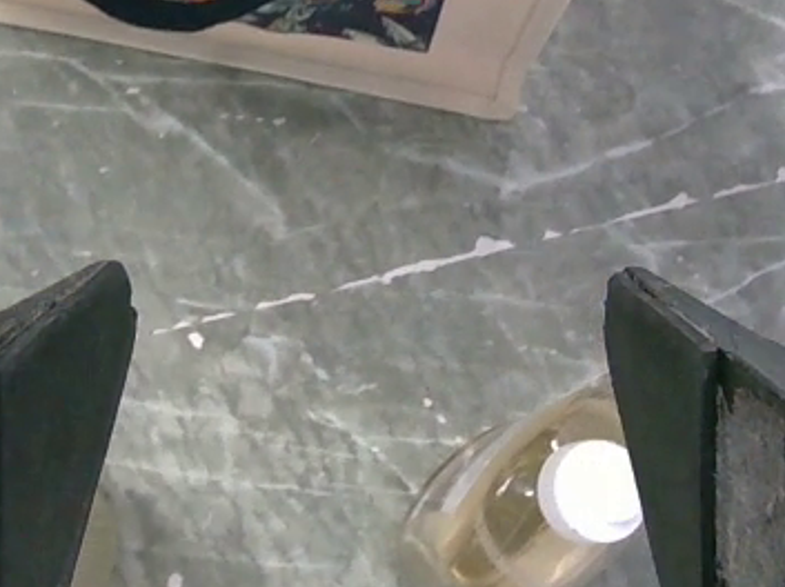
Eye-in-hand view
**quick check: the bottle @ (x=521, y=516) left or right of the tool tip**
The side of the gripper that the bottle @ (x=521, y=516) is on is the right.

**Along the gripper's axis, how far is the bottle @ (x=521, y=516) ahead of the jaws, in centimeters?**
The forward offset of the bottle @ (x=521, y=516) from the gripper's fingertips along the gripper's pointing direction is 1.3 cm.

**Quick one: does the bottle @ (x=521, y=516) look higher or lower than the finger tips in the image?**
The bottle @ (x=521, y=516) is lower in the image.

